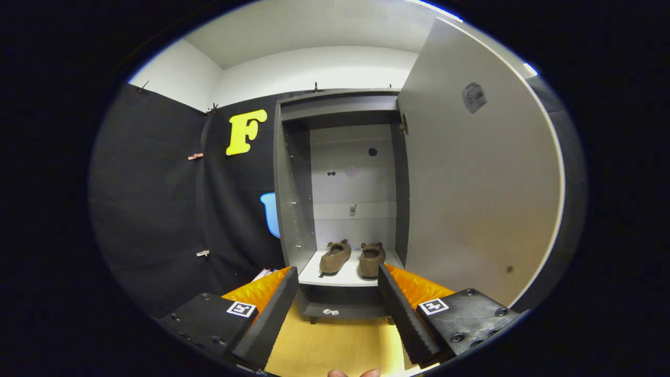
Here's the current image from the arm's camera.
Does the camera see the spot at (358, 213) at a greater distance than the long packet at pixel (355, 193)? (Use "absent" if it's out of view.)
absent
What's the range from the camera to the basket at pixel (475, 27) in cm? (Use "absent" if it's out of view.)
absent
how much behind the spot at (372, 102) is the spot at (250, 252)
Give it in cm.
40.9 centimeters
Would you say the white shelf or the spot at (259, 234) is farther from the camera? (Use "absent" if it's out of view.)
the spot at (259, 234)
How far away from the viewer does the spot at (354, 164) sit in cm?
69.3 centimeters
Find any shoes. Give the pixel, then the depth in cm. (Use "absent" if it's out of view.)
(371, 264), 47.4 centimeters
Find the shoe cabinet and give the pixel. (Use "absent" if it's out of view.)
(293, 209)
